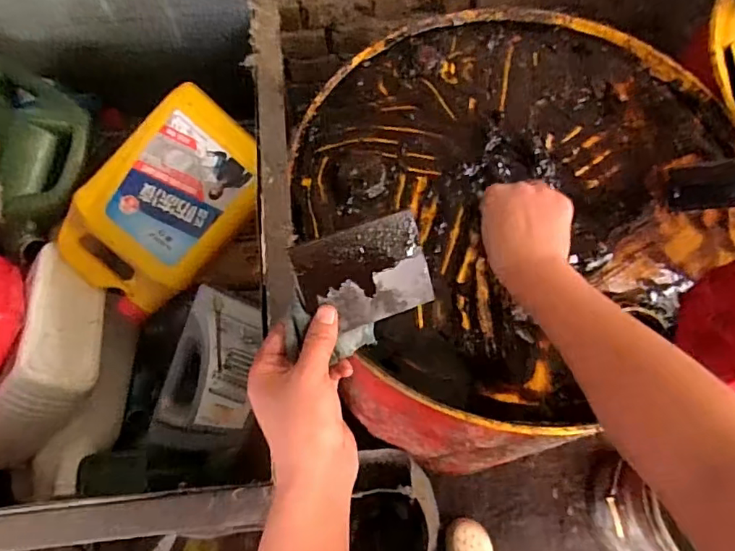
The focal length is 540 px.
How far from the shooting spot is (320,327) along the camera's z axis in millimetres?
384

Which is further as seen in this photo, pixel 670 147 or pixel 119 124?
pixel 119 124

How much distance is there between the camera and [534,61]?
0.725 metres

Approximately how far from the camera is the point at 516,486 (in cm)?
130.0

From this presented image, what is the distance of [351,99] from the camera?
700 mm

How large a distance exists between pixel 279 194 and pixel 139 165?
27.5cm

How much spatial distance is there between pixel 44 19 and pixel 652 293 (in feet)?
2.926

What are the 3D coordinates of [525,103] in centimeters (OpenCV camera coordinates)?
(20.4, -22.2, 70.0)

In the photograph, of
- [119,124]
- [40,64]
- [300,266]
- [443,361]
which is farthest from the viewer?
[119,124]

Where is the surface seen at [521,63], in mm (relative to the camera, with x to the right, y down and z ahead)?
(206, -283, 723)

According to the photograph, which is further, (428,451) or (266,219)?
(428,451)

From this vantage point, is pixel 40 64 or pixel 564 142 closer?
pixel 564 142

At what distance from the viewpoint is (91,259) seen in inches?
28.22

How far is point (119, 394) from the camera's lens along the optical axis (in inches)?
29.62

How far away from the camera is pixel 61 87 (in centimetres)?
83.2

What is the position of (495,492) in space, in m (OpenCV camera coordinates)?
(0.308, 0.520, 1.302)

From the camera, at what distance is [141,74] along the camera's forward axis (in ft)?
2.951

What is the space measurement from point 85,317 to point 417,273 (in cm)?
47.7

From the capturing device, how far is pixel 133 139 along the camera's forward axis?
67.7cm

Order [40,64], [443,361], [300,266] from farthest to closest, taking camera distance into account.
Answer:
[40,64], [443,361], [300,266]

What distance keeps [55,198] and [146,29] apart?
304mm

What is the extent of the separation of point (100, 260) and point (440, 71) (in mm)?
523

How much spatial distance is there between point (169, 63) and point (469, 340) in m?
0.689
